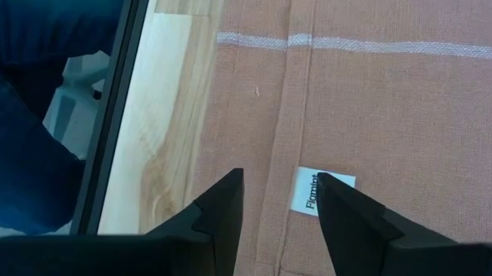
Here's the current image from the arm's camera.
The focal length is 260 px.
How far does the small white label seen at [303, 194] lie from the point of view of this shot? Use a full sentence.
The distance between the lens and the small white label seen at [303, 194] is 5.9 inches.

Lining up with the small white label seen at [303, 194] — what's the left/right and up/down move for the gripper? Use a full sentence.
Getting the TCP in line with the small white label seen at [303, 194] takes 0.7 inches to the right and 1.1 inches down.

